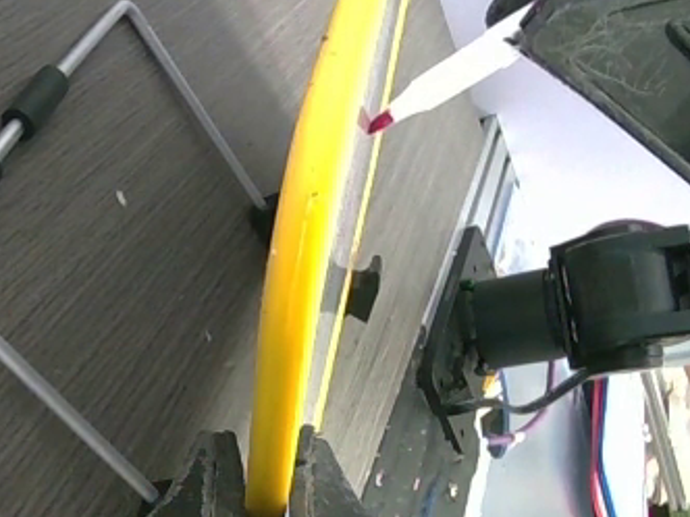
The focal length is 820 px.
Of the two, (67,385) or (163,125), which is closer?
(67,385)

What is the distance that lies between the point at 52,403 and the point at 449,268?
404mm

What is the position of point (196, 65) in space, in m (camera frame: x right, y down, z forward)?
(-0.062, -0.079, 0.343)

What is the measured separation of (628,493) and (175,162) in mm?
797

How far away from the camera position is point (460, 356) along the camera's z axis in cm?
53.5

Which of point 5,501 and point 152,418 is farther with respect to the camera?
point 152,418

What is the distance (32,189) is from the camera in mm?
239

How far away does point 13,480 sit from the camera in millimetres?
205

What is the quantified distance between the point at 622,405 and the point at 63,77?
89.5cm

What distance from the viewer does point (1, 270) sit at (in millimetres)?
220

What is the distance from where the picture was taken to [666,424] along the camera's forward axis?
1.480 metres

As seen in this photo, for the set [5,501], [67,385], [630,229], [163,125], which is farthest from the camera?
[630,229]

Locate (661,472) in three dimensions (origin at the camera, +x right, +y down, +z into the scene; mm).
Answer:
(579, 393, 1502)

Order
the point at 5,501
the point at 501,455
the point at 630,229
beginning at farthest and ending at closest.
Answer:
the point at 501,455
the point at 630,229
the point at 5,501

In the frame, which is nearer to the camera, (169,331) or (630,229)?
(169,331)

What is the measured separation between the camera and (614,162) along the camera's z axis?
83.5 centimetres

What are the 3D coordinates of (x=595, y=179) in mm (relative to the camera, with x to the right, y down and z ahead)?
(249, -77, 850)

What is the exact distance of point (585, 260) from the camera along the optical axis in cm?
51.7

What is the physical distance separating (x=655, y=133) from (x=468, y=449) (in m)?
0.347

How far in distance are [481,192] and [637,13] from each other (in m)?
0.524

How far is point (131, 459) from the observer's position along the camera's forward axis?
0.250 meters

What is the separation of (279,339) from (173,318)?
0.664 ft

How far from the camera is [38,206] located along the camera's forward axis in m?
0.240
